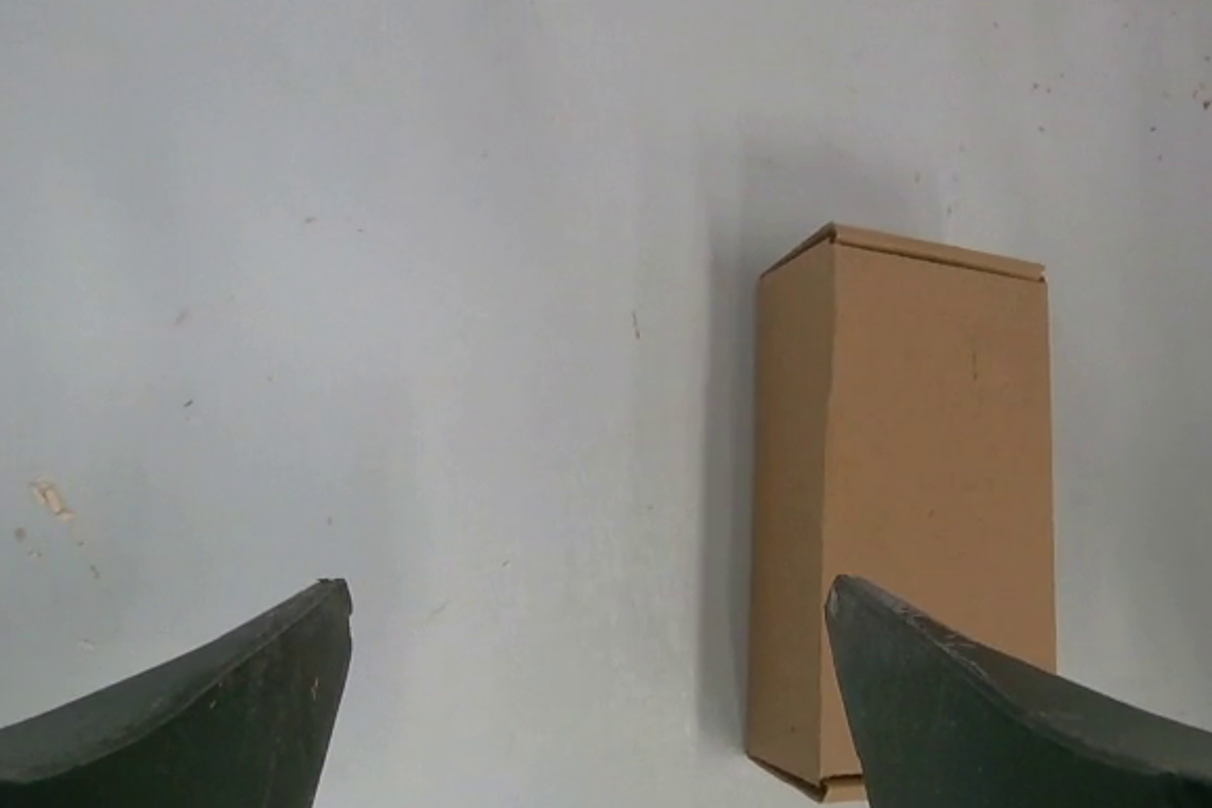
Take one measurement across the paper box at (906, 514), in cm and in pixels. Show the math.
True size ≈ 10.1 cm
Endpoints: (752, 510), (1053, 518)
Size in the image = √((1053 - 752)² + (518 - 510)²) = 301 px
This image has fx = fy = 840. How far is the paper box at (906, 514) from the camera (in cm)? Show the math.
Depth = focal length × true size / size in the image = 840 × 10.1 / 301 = 28.2 cm
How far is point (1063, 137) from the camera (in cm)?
37.2
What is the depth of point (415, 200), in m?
0.281
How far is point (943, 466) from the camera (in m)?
0.272
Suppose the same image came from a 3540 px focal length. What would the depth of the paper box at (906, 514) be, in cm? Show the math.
Depth = focal length × true size / size in the image = 3540 × 10.1 / 301 = 118.8 cm
